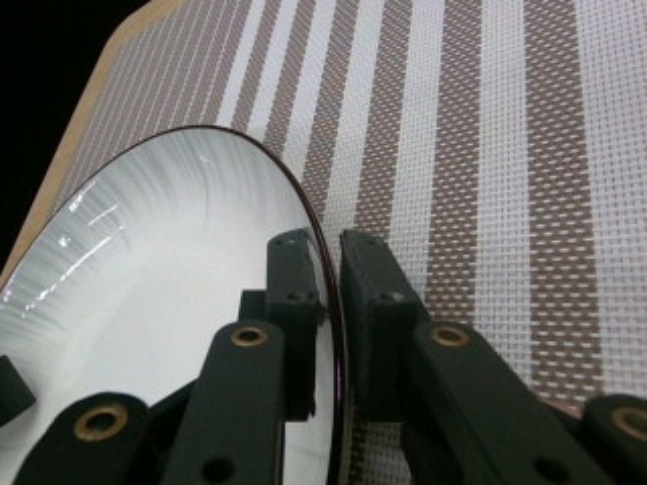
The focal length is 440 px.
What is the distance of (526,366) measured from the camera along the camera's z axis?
0.089 metres

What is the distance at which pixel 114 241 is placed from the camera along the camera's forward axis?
17.3 cm

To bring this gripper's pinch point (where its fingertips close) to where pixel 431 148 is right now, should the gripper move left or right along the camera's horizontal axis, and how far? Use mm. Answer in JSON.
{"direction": "right", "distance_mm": 30}

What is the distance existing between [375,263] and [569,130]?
2.37 inches

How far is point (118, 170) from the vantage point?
16.4 cm

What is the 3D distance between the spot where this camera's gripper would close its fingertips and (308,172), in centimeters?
4.5

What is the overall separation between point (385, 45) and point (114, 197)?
116mm

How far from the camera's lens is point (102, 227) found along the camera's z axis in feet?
0.568

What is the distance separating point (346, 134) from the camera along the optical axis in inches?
5.65

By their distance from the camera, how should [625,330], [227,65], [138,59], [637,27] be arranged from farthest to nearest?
1. [138,59]
2. [227,65]
3. [637,27]
4. [625,330]

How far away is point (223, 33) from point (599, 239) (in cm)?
20.3

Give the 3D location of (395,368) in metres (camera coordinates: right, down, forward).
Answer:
(0.011, 0.020, 0.072)

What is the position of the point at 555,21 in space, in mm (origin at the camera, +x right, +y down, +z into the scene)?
(59, -57, 118)

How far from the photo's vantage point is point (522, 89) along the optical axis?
11.5 cm

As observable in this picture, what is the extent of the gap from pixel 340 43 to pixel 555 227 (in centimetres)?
10.7

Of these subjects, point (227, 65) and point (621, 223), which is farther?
point (227, 65)

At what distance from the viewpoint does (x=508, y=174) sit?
10.8cm

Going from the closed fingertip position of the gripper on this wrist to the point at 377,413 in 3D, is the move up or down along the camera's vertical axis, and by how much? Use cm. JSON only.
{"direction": "down", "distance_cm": 2.2}

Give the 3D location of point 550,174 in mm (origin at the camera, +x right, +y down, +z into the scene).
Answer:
(51, -15, 102)

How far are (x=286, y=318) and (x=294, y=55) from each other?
0.141 metres

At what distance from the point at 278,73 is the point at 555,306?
0.138m

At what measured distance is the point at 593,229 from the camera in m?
0.093

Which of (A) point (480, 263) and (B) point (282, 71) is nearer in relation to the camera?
(A) point (480, 263)

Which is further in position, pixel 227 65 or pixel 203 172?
pixel 227 65

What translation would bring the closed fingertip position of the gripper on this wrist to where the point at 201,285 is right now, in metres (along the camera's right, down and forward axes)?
(-0.041, 0.008, 0.032)

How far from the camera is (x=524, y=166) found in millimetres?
106

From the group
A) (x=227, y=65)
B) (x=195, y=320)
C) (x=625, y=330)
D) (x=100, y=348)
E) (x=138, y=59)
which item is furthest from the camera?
(x=138, y=59)
